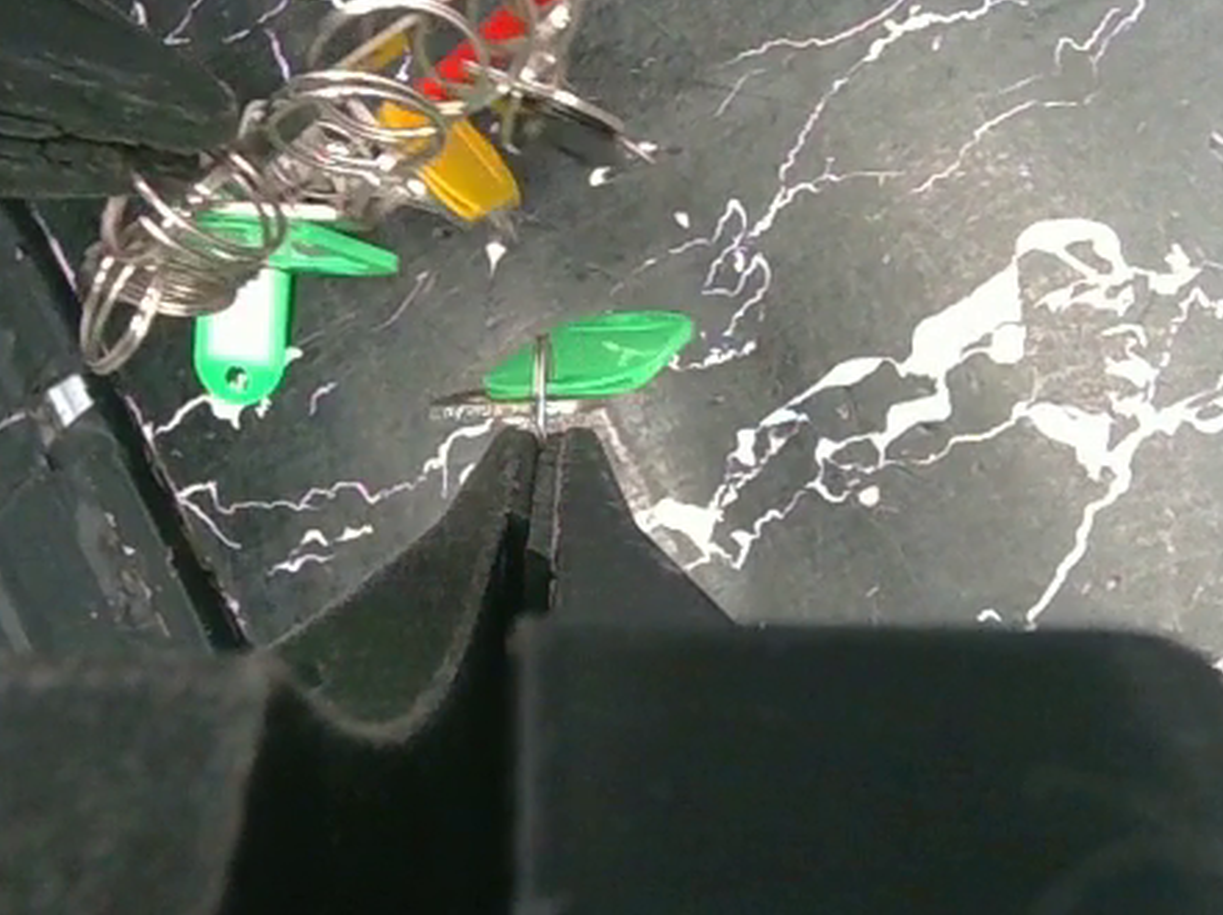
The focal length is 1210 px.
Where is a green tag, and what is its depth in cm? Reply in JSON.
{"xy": [237, 361], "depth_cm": 27.9}
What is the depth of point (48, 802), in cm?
3.1
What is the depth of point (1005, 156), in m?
0.25
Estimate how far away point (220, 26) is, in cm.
28.3
